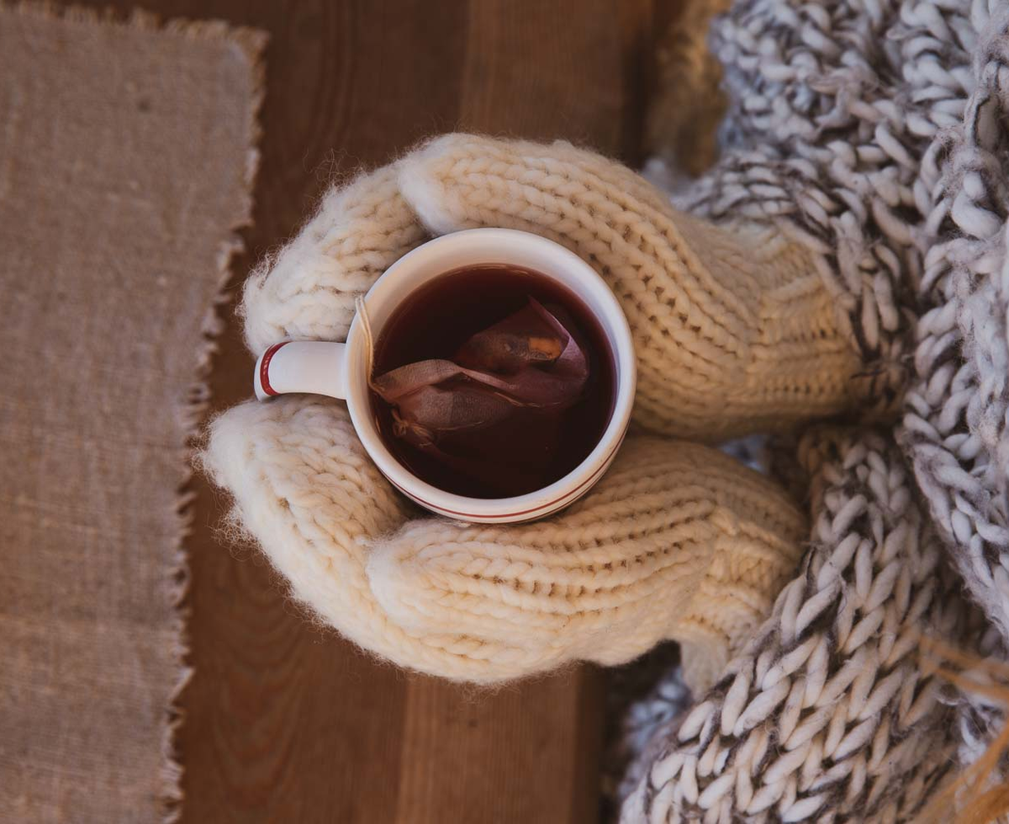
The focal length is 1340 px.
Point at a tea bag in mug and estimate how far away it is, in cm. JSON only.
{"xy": [486, 378], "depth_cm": 42.3}
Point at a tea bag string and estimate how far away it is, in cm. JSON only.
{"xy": [367, 338], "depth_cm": 41.9}
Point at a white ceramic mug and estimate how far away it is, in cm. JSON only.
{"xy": [384, 302], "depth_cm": 42.6}
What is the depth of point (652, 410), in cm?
49.0
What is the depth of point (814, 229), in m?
0.496
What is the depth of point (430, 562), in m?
0.403
